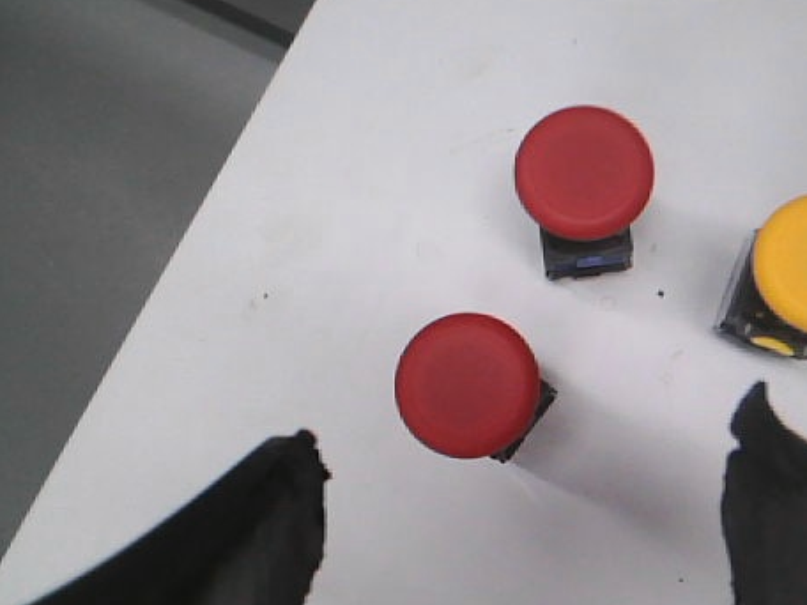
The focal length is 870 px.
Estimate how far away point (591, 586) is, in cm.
28.7
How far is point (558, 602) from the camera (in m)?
0.287
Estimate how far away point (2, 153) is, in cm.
112.8
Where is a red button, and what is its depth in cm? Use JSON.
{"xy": [468, 379], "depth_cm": 22.6}
